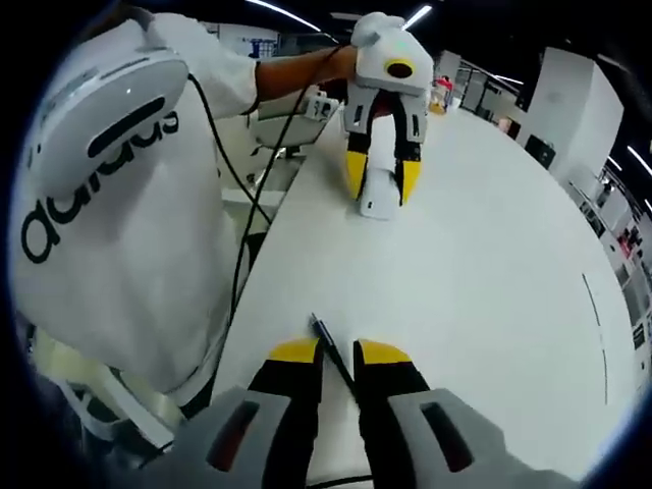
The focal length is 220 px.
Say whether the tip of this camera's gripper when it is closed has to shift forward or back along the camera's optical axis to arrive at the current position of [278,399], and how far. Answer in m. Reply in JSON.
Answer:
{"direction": "back", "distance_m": 0.071}

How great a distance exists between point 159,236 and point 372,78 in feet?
0.905

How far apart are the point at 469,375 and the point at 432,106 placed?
960mm

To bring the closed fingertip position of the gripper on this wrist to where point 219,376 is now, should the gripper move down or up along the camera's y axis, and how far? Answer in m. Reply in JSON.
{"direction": "down", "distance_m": 0.030}

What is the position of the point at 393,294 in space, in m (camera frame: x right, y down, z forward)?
(0.045, 0.038, 0.166)

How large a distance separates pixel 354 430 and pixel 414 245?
0.171 meters

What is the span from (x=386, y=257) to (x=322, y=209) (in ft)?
0.273

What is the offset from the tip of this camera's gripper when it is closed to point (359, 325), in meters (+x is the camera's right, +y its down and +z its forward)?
(0.004, 0.000, 0.019)

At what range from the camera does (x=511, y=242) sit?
0.763ft

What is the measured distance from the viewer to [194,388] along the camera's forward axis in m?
0.241

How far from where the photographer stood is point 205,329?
0.249m

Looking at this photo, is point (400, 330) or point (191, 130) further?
point (191, 130)

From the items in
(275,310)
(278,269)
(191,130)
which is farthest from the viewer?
(191,130)

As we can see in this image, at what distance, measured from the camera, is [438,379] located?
12.2 cm

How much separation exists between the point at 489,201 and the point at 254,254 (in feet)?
1.479

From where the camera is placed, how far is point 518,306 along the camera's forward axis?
16.6cm

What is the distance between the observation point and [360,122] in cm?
19.4

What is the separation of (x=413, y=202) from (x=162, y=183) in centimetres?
29.6

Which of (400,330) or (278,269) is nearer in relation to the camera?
(400,330)

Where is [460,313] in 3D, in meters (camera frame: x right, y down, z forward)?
(0.107, 0.057, 0.159)

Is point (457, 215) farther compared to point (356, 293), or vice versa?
point (457, 215)

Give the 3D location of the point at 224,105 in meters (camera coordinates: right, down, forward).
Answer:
(-0.189, -0.237, 0.262)

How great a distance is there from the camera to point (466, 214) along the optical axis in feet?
0.833

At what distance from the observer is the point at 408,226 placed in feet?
0.721

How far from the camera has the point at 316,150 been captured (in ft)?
1.029

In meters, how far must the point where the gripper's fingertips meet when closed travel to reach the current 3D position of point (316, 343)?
0.033

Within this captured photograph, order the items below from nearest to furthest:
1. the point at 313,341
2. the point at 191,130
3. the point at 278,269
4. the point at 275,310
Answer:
the point at 313,341 → the point at 275,310 → the point at 278,269 → the point at 191,130
